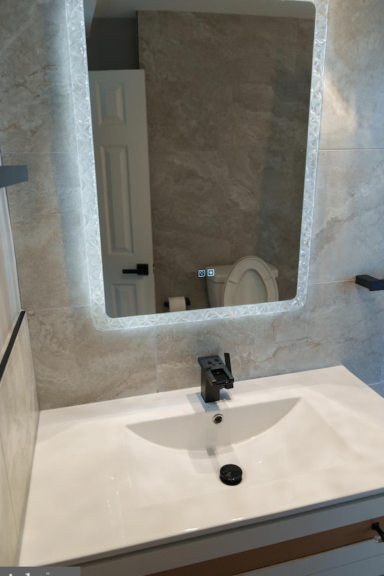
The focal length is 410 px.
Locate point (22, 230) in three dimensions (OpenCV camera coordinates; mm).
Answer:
(-437, -150, 1048)

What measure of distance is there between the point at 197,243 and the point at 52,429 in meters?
0.65

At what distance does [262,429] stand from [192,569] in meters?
0.47

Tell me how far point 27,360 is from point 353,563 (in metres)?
0.96

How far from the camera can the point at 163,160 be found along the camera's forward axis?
3.56 feet

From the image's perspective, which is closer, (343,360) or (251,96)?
(251,96)

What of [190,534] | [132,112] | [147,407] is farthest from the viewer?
[147,407]

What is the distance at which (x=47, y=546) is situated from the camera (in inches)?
30.8

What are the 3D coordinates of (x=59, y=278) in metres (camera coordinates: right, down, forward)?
(-0.36, -0.03, 1.11)

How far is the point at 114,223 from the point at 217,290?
1.20ft

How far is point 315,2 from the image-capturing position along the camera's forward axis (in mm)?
1109

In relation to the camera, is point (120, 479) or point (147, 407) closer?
point (120, 479)

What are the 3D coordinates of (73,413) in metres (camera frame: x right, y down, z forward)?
(-0.35, 0.36, 1.19)

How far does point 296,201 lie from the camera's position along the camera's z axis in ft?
4.11

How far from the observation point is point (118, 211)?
1091 mm

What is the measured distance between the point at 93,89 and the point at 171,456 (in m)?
0.99

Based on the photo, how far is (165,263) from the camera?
1.16m

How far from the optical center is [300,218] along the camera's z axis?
4.16 ft

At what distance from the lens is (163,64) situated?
1029 mm

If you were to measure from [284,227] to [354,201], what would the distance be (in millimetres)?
251

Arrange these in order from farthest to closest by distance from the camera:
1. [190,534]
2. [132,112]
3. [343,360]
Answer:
[343,360]
[132,112]
[190,534]

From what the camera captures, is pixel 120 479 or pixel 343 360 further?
pixel 343 360

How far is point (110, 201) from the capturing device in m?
1.08
